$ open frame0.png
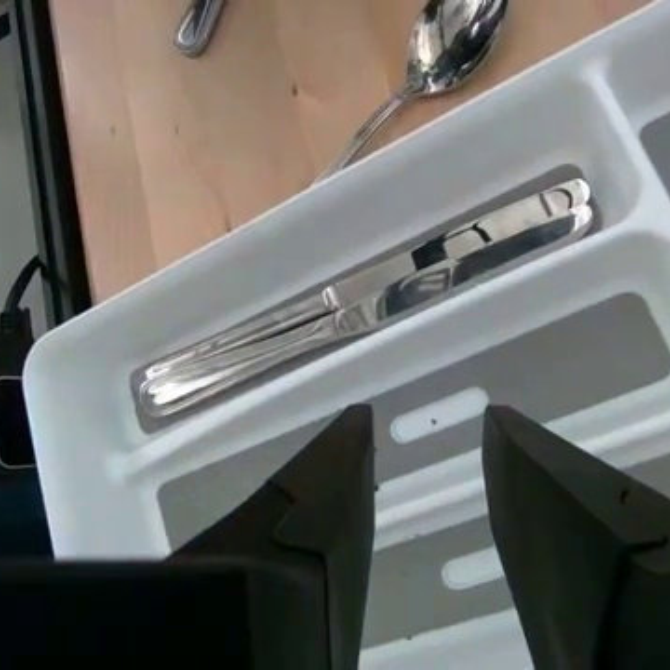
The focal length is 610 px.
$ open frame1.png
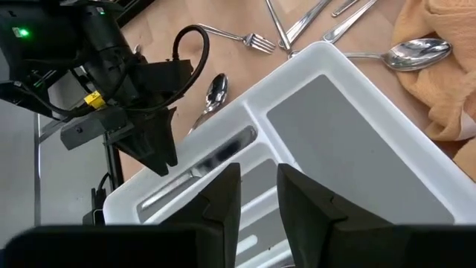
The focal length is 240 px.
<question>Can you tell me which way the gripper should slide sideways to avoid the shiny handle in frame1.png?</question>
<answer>left</answer>
